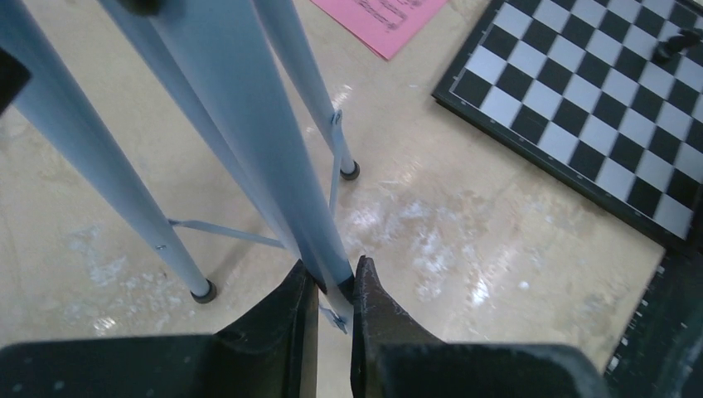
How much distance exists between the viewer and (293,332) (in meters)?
0.074

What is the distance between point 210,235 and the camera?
0.326 m

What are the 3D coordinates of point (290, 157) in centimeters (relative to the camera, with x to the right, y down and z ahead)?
(-1.5, -1.0, 7.8)

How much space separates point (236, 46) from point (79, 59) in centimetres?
40.8

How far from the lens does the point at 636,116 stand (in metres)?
0.392

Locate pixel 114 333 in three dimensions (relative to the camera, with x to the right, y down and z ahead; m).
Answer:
(-0.205, 0.111, 0.298)

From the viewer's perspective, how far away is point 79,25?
1.171ft

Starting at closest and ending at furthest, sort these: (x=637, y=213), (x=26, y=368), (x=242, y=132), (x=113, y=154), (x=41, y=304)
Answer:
1. (x=26, y=368)
2. (x=242, y=132)
3. (x=113, y=154)
4. (x=41, y=304)
5. (x=637, y=213)

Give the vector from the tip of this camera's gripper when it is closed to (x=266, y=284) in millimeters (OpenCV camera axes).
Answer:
(-74, 51, 175)

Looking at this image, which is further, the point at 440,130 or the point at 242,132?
the point at 440,130

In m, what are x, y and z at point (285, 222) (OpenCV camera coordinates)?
(-0.019, 0.006, 0.097)

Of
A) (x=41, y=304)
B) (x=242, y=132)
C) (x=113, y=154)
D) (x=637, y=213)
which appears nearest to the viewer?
(x=242, y=132)

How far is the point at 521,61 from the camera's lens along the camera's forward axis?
1.278 feet

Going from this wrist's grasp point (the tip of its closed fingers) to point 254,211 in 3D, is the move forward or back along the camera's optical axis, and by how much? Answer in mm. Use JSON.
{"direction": "forward", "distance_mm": 188}

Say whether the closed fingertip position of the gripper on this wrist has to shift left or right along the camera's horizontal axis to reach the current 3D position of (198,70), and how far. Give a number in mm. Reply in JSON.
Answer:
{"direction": "left", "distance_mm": 17}

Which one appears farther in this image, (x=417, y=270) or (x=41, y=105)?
(x=417, y=270)

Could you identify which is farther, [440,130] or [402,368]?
[440,130]

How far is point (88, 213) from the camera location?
0.317 metres

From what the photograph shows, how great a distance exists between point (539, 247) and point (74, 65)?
500 millimetres

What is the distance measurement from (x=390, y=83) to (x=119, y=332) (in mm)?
348

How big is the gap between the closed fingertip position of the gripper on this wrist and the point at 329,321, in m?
0.194

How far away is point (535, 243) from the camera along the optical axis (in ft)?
1.197

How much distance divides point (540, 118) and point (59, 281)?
481mm

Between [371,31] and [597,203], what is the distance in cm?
30.7

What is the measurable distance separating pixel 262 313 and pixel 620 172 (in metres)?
0.421

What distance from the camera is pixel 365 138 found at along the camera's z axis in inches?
14.48

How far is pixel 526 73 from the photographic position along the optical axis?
1.269ft
